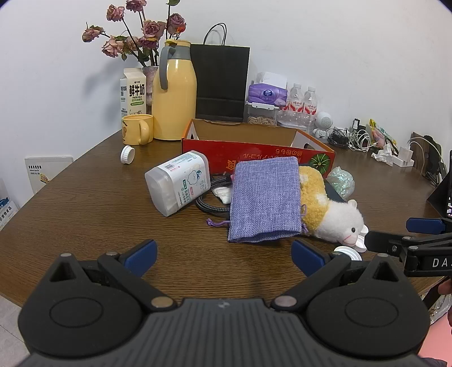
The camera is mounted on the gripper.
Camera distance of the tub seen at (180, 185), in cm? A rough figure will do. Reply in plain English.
The distance between the lens and the tub seen at (180, 185) is 27 cm.

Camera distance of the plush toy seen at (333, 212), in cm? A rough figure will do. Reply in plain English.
The distance between the lens and the plush toy seen at (333, 212) is 25 cm.

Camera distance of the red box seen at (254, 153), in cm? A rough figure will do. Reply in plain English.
The distance between the lens and the red box seen at (254, 153) is 40 cm.

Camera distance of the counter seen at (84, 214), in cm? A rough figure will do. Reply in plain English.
The distance between the lens and the counter seen at (84, 214) is 27 cm.

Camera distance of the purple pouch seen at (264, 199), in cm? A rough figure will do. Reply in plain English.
The distance between the lens and the purple pouch seen at (264, 199) is 26 cm.

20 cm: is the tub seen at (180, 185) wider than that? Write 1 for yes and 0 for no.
0

